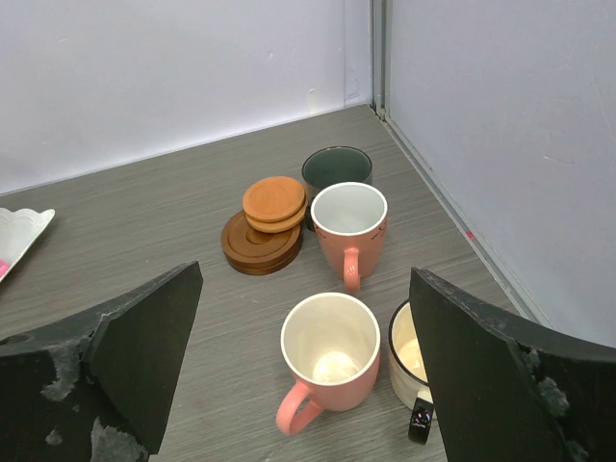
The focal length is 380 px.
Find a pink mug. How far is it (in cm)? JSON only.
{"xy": [330, 337], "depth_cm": 36.2}
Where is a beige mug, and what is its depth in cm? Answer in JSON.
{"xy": [407, 371], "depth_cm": 30.6}
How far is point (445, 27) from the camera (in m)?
0.49
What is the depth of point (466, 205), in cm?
54.3
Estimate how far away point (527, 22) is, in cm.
35.7
